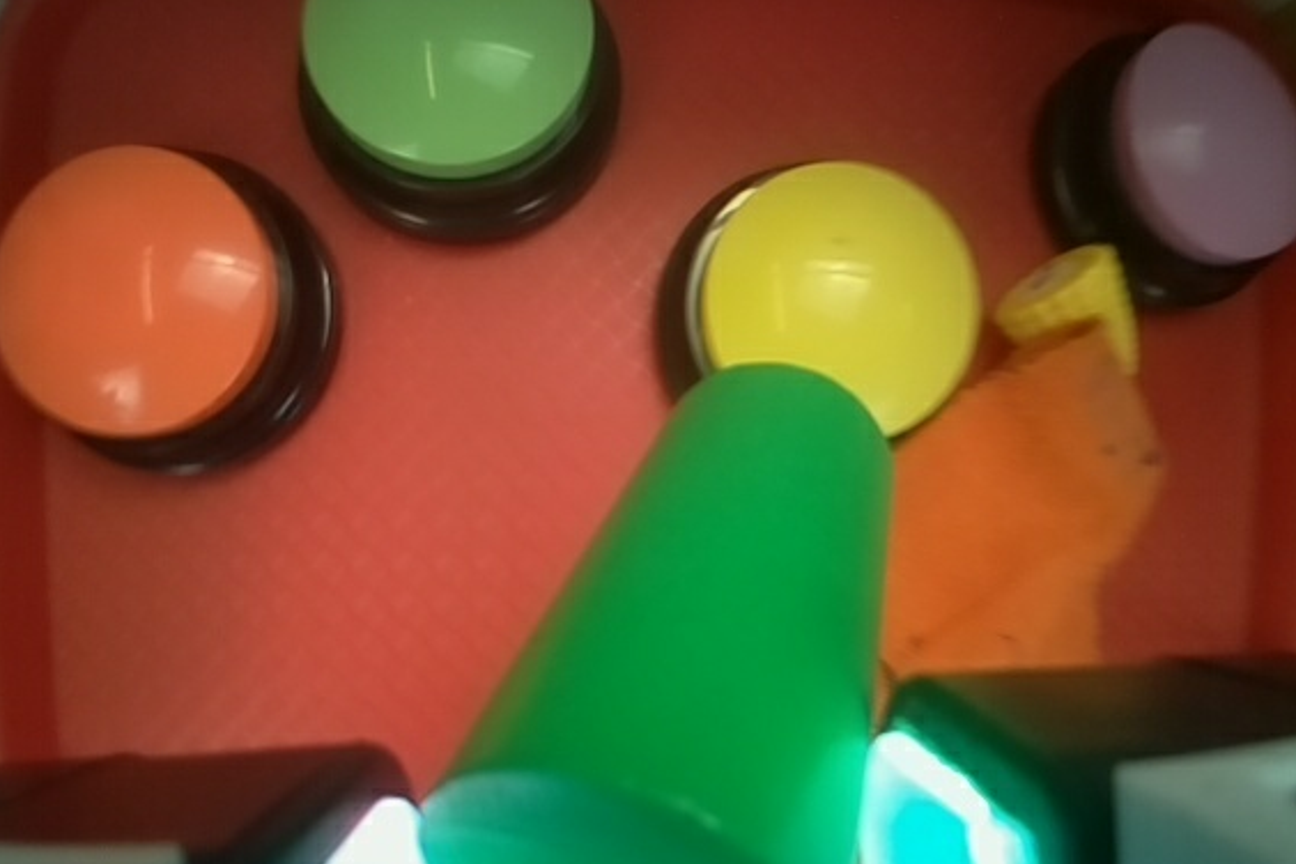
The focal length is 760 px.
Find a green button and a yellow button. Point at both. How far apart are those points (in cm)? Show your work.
Green button: pixel (446, 65), depth ≈ 17.1 cm
Yellow button: pixel (839, 272), depth ≈ 17.7 cm
Offset in the image plane ≈ 10.4 cm
Depth offset = 17.7 − 17.1 = 0.6 cm
Distance = √(offset in the image plane² + depth offset²) = √(10.4² + 0.6²) = 10.4 cm
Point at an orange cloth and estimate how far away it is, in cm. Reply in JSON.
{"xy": [1023, 490], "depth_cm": 20.2}
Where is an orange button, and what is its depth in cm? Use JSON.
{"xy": [136, 288], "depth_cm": 16.6}
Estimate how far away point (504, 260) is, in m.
0.208
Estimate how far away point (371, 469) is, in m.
0.207
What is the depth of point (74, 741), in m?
0.200
